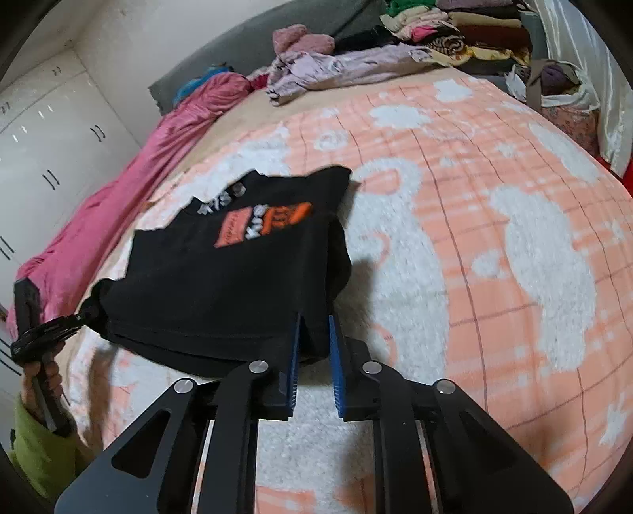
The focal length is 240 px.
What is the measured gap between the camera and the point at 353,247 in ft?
0.694

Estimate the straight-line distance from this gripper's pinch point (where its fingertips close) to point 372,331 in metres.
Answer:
0.046

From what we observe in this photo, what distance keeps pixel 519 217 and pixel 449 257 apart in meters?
0.085

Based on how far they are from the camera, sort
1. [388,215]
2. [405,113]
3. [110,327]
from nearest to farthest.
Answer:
[388,215] → [110,327] → [405,113]

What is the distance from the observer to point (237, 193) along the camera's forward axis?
0.330m

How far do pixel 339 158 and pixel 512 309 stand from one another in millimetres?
279

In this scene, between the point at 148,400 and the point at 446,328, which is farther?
the point at 148,400

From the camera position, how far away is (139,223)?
55.4cm

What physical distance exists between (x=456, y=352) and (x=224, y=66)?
2.164m

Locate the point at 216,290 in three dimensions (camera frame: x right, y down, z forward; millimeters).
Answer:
(-77, 24, 179)

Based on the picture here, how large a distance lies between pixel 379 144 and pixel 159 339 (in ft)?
1.155

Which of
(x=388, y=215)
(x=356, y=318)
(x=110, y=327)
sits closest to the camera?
(x=356, y=318)

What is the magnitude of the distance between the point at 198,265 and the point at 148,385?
15.5cm

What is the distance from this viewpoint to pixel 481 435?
4.3 centimetres

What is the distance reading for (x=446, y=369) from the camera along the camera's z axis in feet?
0.385

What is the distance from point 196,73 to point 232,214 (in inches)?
83.13

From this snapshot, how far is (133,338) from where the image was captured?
0.214m

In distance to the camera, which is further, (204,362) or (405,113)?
(405,113)

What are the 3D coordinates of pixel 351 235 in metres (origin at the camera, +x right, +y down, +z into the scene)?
(0.034, -0.022, 0.222)

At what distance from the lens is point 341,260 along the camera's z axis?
0.539 feet

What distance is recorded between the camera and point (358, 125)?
0.364 m

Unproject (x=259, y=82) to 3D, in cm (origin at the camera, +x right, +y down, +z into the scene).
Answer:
(-37.2, -119.9, 129.0)

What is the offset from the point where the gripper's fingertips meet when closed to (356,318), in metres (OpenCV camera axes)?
(0.028, 0.005, 0.036)

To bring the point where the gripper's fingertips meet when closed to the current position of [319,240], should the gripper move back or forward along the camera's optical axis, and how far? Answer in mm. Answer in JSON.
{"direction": "forward", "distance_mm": 28}

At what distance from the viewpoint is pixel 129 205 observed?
2.134 feet

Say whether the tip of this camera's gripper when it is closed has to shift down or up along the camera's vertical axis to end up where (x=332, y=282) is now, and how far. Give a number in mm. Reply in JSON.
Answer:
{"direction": "up", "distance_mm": 22}
